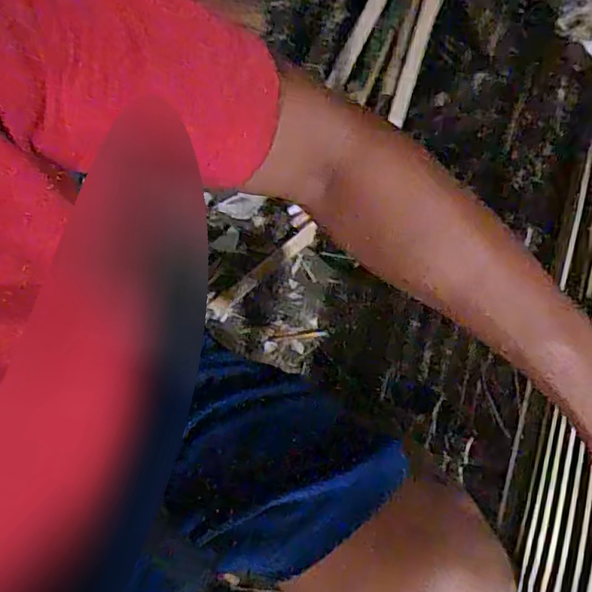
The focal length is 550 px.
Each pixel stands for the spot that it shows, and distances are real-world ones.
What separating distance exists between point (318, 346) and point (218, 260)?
204 millimetres

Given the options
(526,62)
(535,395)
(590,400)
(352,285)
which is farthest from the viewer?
(526,62)

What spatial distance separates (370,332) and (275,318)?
0.144 metres

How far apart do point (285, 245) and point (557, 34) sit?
23.42 inches

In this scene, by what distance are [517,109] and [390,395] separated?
553 mm

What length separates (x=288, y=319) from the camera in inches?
32.45

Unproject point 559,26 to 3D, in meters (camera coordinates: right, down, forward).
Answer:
(0.447, -0.457, 0.934)

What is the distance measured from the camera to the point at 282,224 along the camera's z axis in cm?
86.3

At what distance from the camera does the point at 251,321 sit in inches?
32.48

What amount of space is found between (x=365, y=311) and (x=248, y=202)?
0.254 meters

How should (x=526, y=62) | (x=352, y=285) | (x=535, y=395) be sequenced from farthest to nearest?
(x=526, y=62)
(x=352, y=285)
(x=535, y=395)

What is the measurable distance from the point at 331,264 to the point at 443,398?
253 mm

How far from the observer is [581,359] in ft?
1.034

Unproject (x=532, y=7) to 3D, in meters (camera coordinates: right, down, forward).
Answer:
(0.413, -0.503, 0.958)

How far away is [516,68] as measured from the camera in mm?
942

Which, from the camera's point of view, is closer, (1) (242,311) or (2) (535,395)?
(2) (535,395)

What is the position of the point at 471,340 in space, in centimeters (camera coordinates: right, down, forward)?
(24.8, 6.3, 77.5)

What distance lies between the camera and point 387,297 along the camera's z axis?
0.815 metres

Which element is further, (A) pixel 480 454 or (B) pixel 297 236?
(B) pixel 297 236

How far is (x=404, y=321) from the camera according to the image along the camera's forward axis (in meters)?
0.804

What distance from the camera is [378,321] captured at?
811 mm

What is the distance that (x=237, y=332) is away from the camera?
0.818 m

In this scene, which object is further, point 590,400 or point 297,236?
point 297,236
